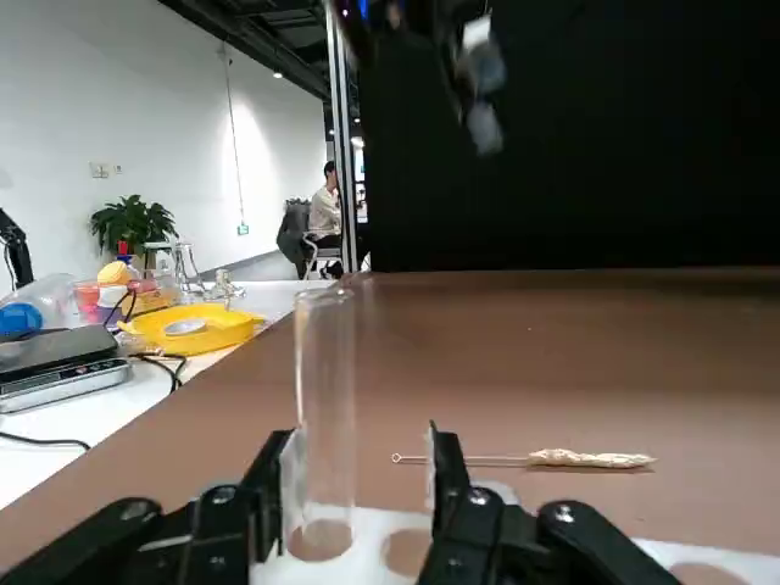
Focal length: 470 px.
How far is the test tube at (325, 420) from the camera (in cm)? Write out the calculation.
Physical size: about 1.9 cm
Edges: (298, 420), (353, 420)
Size in pixels = 353 - 298 = 55 px
Depth = focal length * physical size / size in pixels = 470 * 1.9 / 55 = 16.2 cm
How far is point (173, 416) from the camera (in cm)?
47.5
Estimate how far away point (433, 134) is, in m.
1.203
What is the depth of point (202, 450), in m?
0.408
